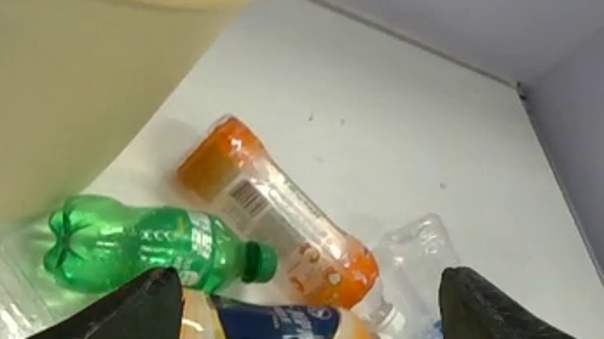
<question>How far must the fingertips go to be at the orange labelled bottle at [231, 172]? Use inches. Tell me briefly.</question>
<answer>Something like 14.4 inches.</answer>
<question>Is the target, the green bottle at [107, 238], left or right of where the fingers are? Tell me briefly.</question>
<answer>left</answer>
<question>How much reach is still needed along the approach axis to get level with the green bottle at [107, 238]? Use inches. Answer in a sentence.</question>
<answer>The green bottle at [107, 238] is 6.4 inches ahead.</answer>
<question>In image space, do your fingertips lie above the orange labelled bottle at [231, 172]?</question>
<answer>No.</answer>
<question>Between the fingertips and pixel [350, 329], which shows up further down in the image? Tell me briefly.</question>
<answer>In the image, pixel [350, 329] appears further down.</answer>
